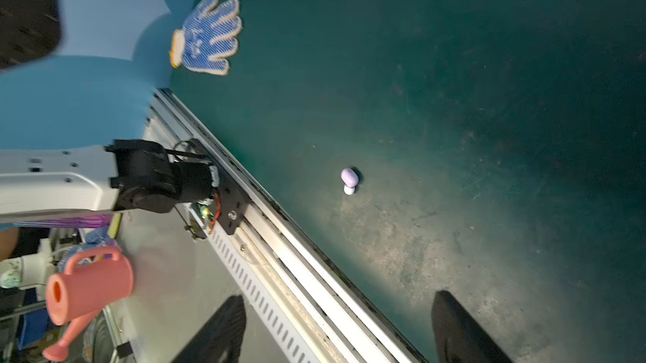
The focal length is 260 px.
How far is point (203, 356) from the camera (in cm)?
6.8
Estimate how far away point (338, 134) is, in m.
0.319
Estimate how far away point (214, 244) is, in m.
0.445
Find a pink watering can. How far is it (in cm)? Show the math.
Location: (81, 289)
Opposite edges: (53, 274), (95, 316)
Size in the image = √((95 - 53)² + (316 - 274)²) = 59 px
Physical size ≈ 12.2 cm
Depth = focal length × physical size / size in the image = 260 × 12.2 / 59 = 53.8 cm
